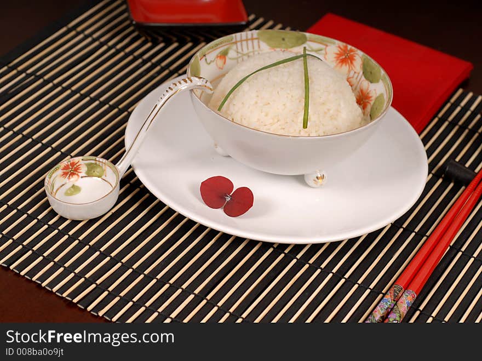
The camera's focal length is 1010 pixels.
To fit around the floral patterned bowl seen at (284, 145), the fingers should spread 135 mm.
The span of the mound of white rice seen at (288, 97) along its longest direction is 96 mm.
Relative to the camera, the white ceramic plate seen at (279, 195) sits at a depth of 693 mm.
